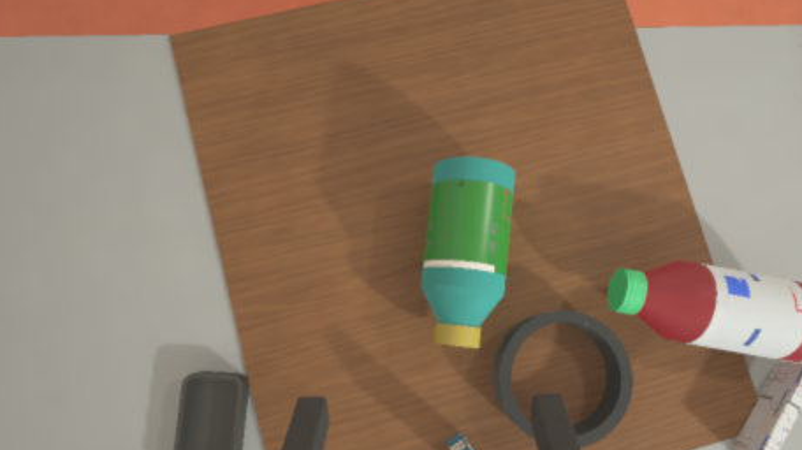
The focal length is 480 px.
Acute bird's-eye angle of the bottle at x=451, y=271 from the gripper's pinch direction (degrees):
83
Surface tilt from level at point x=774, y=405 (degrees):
89
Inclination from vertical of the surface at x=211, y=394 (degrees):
90
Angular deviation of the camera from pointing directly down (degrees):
12
